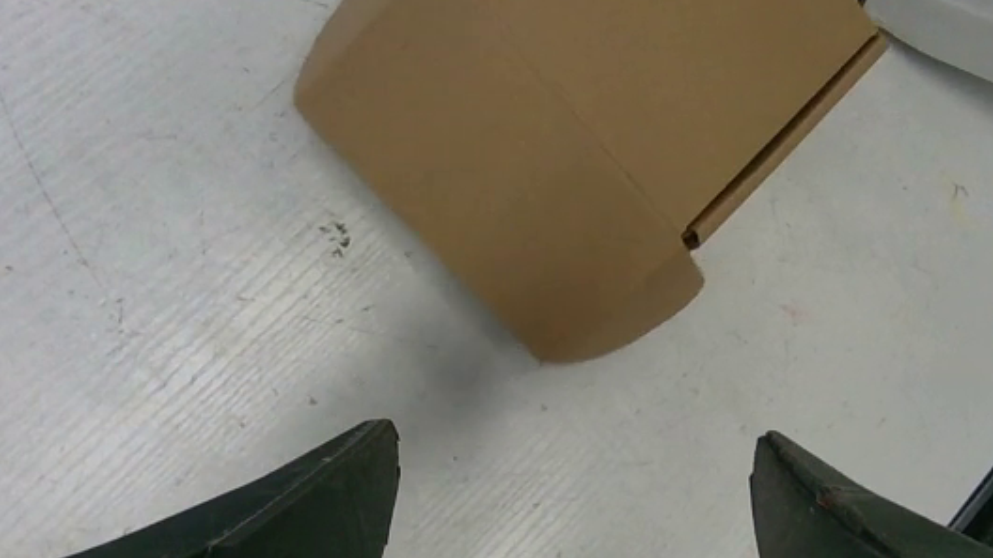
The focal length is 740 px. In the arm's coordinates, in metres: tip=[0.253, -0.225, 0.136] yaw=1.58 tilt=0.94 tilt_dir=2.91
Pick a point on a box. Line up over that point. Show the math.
Box: at (565, 87)
Spot straight below the gripper: (480, 411)
Offset right in the picture ≈ 0.014 m
Offset up in the picture ≈ 0.097 m
Picture right, in the arm's axes = (cos(yaw), sin(yaw)) = (cos(1.58), sin(1.58)) = (-0.009, 1.000)
Picture up, in the arm's axes = (-sin(yaw), cos(yaw)) = (-1.000, -0.009)
Move = offset right × picture right + offset up × picture up = 0.014 × (-0.009, 1.000) + 0.097 × (-1.000, -0.009) = (-0.097, 0.013) m
Goal = tip + move = (0.253, -0.225) + (-0.097, 0.013) = (0.156, -0.212) m
Distance to move = √((-0.097)² + 0.013²) = 0.098 m
Lined up before the move (within 0.02 m)? 0.098 ≥ 0.02, so no
